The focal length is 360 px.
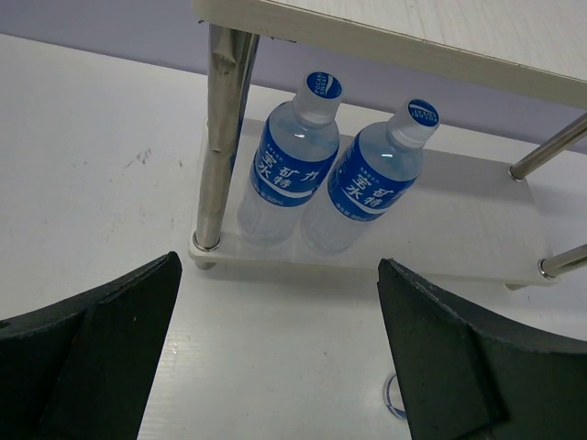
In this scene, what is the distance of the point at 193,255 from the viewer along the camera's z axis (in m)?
0.379

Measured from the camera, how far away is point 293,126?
25.8 centimetres

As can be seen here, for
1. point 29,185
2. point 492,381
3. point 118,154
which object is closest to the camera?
point 492,381

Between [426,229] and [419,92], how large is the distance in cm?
26.9

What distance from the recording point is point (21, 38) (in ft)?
1.697

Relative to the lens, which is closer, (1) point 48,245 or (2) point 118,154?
(1) point 48,245

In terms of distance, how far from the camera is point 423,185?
502mm

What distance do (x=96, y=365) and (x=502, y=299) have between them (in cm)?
57.9

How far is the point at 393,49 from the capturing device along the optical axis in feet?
0.523

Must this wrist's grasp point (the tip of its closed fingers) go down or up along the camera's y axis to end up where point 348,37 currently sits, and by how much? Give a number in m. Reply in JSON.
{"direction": "up", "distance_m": 0.098}

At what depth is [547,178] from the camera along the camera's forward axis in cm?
68.2

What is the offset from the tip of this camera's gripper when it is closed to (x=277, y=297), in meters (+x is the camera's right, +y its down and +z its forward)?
(-0.012, 0.076, 0.297)

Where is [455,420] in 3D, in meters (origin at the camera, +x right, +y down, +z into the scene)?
(0.037, 0.045, 0.080)

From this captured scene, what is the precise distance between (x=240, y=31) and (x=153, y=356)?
0.453 feet

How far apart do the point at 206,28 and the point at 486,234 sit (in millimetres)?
488

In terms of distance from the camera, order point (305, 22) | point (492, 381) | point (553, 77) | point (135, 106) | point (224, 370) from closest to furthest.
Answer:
point (492, 381), point (305, 22), point (553, 77), point (224, 370), point (135, 106)

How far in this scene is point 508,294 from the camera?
0.538 m

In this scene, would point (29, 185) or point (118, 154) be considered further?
point (118, 154)

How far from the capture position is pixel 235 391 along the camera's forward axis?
38.9cm

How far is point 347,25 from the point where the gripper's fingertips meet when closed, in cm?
10.5

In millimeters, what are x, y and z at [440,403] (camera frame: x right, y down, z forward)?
(37, 45, 88)

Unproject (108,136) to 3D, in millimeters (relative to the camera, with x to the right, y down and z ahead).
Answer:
(-249, -117, 484)

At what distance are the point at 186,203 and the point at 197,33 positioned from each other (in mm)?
252

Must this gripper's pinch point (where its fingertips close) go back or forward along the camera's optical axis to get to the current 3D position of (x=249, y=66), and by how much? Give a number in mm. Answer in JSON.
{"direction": "forward", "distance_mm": 33}

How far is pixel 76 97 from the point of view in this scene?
49.8 cm

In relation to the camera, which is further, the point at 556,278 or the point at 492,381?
the point at 556,278
